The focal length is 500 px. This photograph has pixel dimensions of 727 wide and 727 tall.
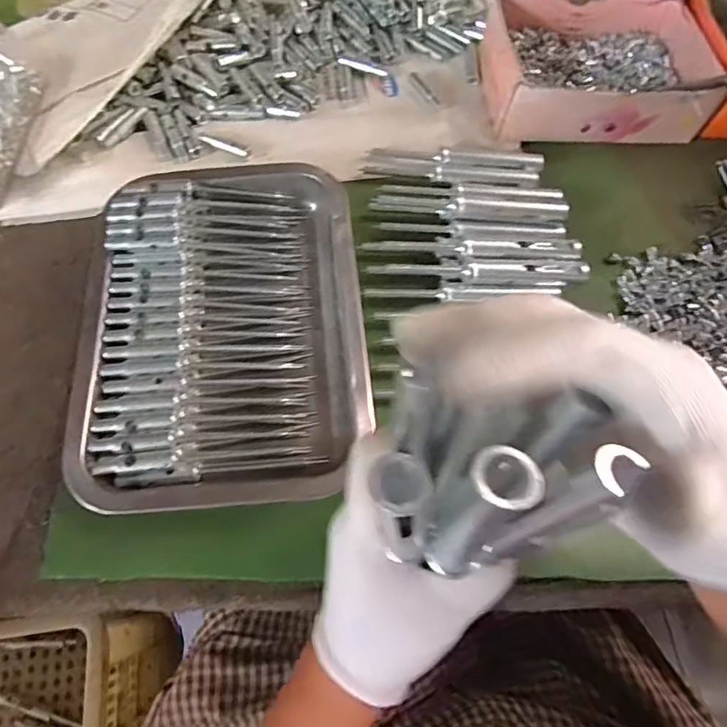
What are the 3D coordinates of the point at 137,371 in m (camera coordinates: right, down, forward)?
(-0.149, 0.005, 0.319)

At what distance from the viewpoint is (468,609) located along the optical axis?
22.4cm

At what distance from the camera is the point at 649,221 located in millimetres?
442

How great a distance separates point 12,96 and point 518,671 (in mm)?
639

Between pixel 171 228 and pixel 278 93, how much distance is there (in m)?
0.192

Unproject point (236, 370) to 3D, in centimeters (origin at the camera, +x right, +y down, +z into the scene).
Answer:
(-8.9, 0.4, 34.0)

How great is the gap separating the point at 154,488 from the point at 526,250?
1.005 ft

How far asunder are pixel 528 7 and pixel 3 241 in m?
0.512

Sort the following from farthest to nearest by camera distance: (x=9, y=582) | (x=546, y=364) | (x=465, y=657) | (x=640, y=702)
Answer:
(x=465, y=657) > (x=640, y=702) > (x=9, y=582) > (x=546, y=364)

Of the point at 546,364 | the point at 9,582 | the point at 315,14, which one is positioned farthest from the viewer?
the point at 315,14

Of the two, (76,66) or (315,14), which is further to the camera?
(315,14)

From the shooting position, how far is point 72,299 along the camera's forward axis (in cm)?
37.7

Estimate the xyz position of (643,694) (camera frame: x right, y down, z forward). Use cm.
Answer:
(20.5, 24.4, 40.3)

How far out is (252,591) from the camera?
0.307 metres

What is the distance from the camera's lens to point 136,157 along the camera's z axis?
42.2 cm

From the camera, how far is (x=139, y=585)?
30.2 centimetres

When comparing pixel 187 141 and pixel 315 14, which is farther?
pixel 315 14

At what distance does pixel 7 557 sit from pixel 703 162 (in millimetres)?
617

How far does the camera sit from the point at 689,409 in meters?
0.162

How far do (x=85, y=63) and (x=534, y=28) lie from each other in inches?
16.57

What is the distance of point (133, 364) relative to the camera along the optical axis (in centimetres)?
32.1

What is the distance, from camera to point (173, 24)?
0.418 metres
